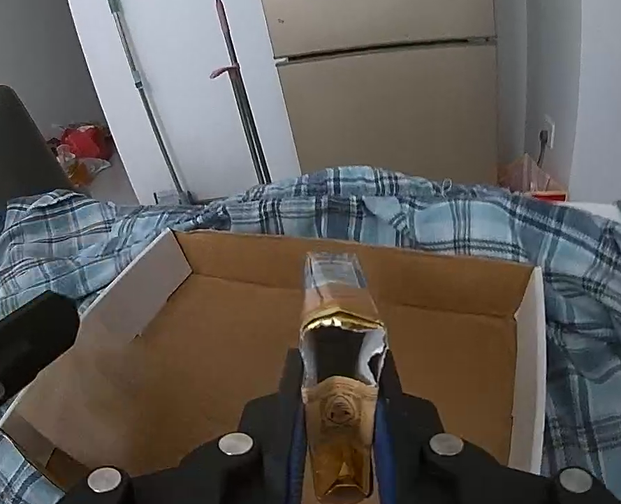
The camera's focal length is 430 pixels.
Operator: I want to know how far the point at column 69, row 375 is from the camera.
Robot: ~8.5 inches
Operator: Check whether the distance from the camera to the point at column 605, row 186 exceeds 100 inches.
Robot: no
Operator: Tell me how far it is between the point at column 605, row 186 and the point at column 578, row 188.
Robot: ~3.9 inches
